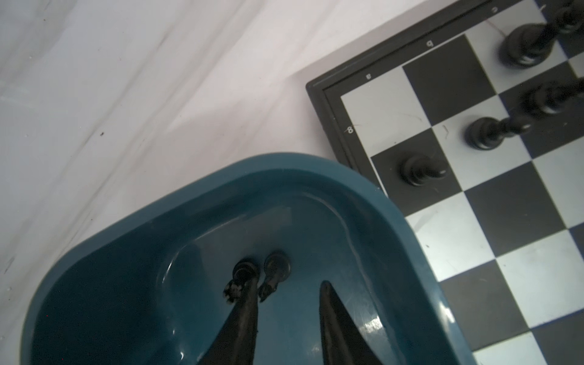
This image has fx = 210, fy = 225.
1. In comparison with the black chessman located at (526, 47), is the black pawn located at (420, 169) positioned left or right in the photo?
left
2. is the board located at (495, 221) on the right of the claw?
Yes
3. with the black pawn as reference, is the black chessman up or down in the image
up
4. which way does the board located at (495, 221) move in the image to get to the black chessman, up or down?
up
